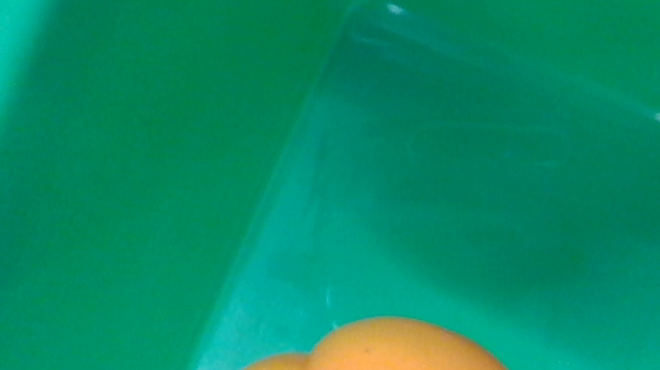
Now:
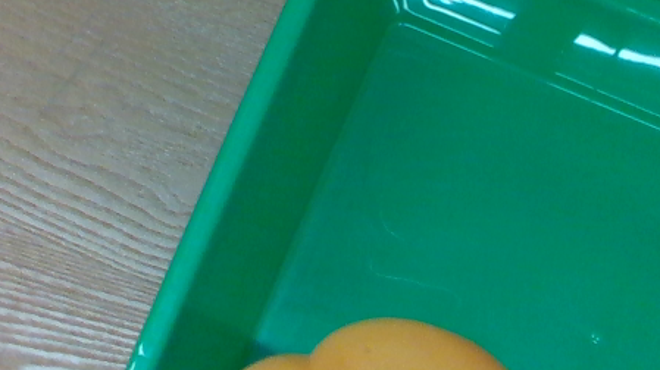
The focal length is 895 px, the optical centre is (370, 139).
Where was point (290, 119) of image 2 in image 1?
[78, 231]
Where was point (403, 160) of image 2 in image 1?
[376, 270]
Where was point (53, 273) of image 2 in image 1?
out of view
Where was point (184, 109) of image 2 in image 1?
out of view
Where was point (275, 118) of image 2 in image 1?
[9, 242]
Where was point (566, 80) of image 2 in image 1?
out of view
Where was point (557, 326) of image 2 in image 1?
out of view
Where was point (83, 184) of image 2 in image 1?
out of view
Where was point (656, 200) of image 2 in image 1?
out of view
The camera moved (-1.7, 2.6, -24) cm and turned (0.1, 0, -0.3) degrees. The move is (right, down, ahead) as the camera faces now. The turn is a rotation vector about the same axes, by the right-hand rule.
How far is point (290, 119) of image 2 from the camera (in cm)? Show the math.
Same point in image 1: (78, 231)
Lens distortion: small
Corrected for the turn = (78, 231) rotated by (-0.1, 0, 0.3) degrees = (77, 231)
Disparity in x = 77 - 290 = -213 px
Pixels from centre = 77 - 370 = -293 px
Depth = (focal length * move right - pixels from centre * move ahead) / disparity = (895 * (-1.7) - (-293) * (-24)) / (-213) = (-1521.5 - 7032) / (-213) = -8553.5 / (-213) = 40.2 cm
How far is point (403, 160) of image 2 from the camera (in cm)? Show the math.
Same point in image 1: (376, 270)
Lens distortion: small
Corrected for the turn = (376, 270) rotated by (-0.1, 0, 0.3) degrees = (375, 272)
Disparity in y = 272 - 160 = 112 px
Pixels from centre = 272 - 139 = 133 px
Depth = (focal length * move down - pixels from centre * move ahead) / disparity = (895 * 2.6 - 133 * (-24)) / 112 = (2327 - (-3192)) / 112 = 5519 / 112 = 49.3 cm
